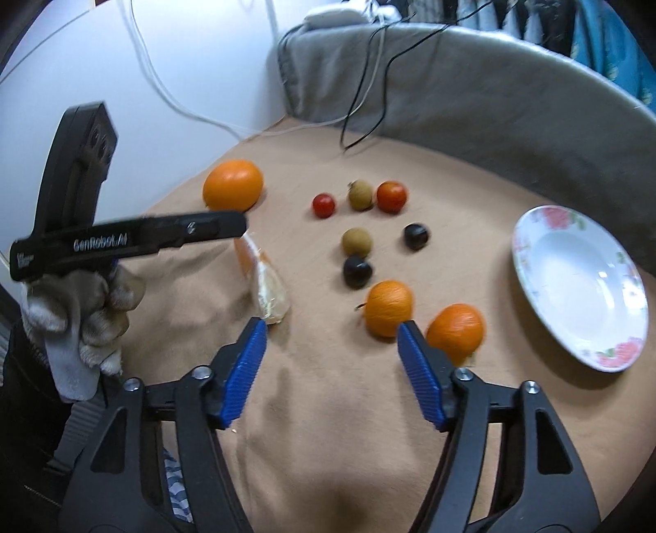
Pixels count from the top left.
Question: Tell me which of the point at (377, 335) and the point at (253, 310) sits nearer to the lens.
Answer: the point at (377, 335)

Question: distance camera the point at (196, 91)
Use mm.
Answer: approx. 305 mm

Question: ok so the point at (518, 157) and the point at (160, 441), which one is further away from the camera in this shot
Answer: the point at (518, 157)

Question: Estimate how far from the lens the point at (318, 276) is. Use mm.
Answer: approx. 208 mm

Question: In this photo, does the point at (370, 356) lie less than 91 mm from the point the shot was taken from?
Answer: no

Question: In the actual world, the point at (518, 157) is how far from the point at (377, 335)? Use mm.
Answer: approx. 279 mm

